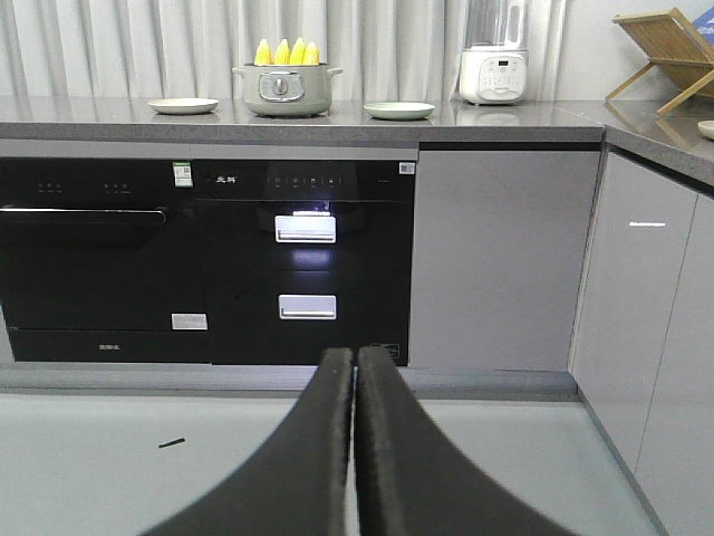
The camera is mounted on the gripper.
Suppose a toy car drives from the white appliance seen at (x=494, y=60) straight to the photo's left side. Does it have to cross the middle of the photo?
yes
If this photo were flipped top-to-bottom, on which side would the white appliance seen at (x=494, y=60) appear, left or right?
right
